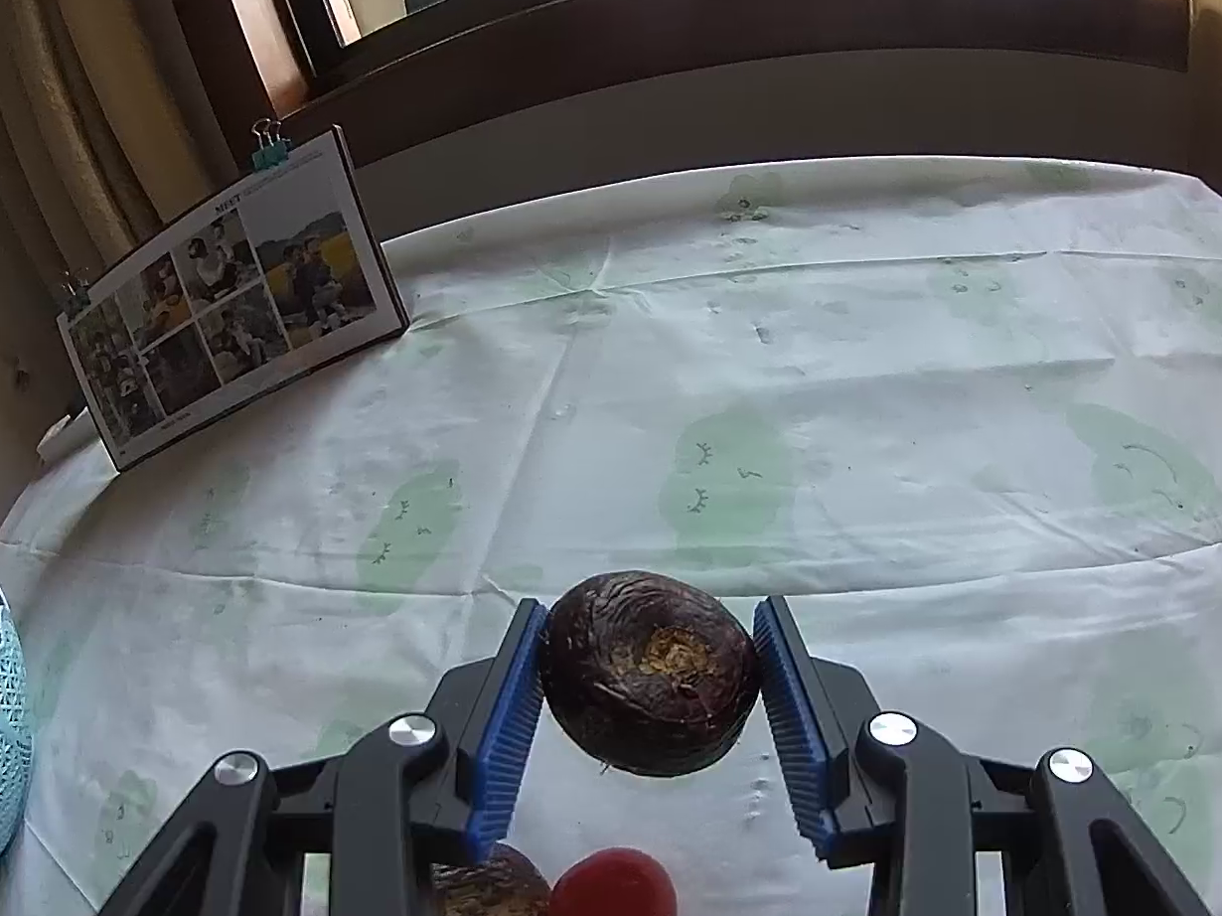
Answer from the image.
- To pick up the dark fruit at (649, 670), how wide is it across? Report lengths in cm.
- I'd estimate 4.0 centimeters.
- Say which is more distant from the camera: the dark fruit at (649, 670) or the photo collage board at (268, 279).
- The farther one is the photo collage board.
